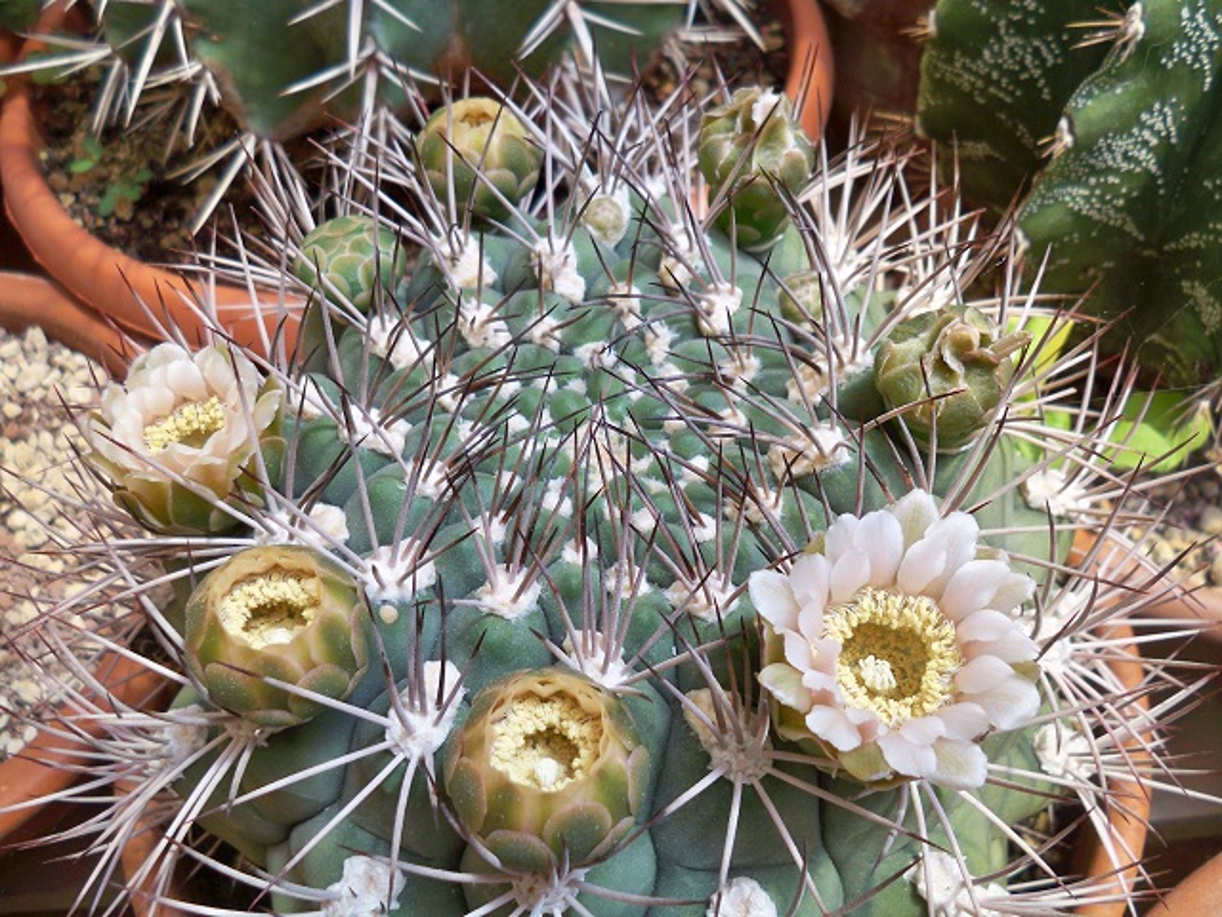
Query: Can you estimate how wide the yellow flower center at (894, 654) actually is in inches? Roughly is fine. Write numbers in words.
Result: one inch
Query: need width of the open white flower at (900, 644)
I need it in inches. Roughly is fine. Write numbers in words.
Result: two inches
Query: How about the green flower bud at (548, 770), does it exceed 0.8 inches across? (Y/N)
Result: Y
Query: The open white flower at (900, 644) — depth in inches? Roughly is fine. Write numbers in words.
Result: thirteen inches
